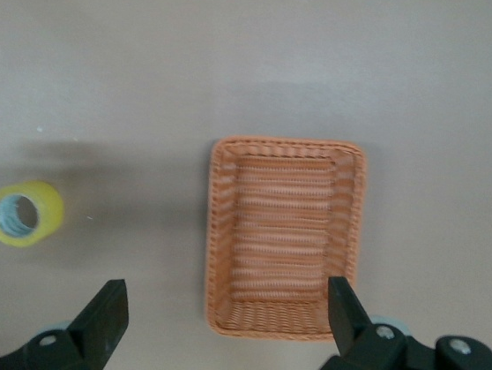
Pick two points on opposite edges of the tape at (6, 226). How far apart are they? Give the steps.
True size ≈ 10.6 cm
Edge pixels: (11, 185), (39, 241)
Size in the image = √((39 - 11)² + (241 - 185)²) = 63 px
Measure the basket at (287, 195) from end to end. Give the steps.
True size ≈ 33.3 cm
Edge pixels: (278, 338), (289, 139)
Size in the image = √((289 - 278)² + (338 - 139)²) = 199 px
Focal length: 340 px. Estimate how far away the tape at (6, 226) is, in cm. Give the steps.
Depth = focal length × true size / size in the image = 340 × 10.6 / 63 = 57.2 cm
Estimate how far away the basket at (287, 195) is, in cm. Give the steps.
Depth = focal length × true size / size in the image = 340 × 33.3 / 199 = 56.9 cm
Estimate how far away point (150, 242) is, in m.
0.619
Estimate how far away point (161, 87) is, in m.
0.588
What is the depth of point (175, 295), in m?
0.628
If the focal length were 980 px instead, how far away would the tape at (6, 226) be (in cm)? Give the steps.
Depth = focal length × true size / size in the image = 980 × 10.6 / 63 = 164.9 cm
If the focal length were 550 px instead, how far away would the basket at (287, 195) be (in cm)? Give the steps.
Depth = focal length × true size / size in the image = 550 × 33.3 / 199 = 92.0 cm
